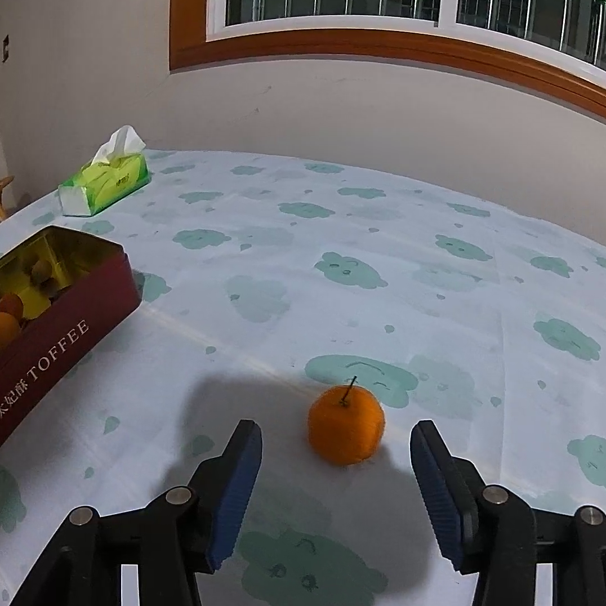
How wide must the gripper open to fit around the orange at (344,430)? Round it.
About 4 cm.
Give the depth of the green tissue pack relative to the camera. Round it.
About 41 cm.
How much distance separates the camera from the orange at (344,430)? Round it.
About 16 cm.
